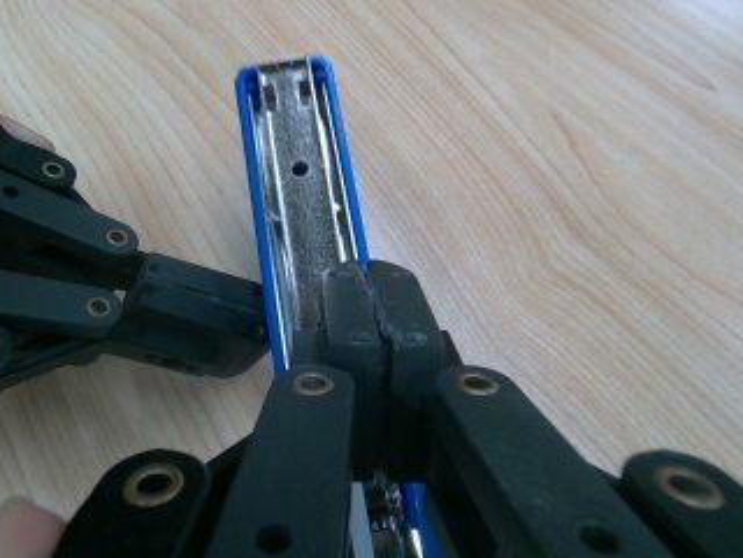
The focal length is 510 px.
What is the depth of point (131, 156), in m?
0.194
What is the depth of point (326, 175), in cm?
10.0
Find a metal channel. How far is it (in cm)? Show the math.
Position in the image: (309, 217)
Edge pixels: (266, 217), (349, 207)
Apparent size = √((349 − 266)² + (217 − 207)²) = 84 px
Real size ≈ 1.6 cm
Depth = focal length × real size ÷ apparent size = 510 × 1.6 ÷ 84 = 9.7 cm
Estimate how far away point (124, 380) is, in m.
0.152
